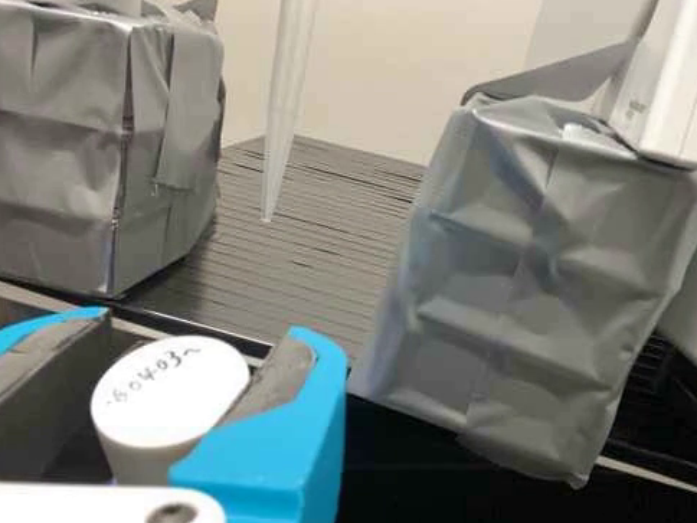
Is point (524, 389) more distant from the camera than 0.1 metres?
yep
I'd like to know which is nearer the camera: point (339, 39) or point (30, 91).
point (30, 91)
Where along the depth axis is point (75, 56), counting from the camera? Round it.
about 0.25 metres
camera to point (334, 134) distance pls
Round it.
about 0.78 metres
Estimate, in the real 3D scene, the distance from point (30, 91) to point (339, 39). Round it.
about 0.54 metres
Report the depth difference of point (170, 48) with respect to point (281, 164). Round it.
about 0.06 metres
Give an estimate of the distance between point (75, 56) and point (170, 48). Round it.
about 0.04 metres
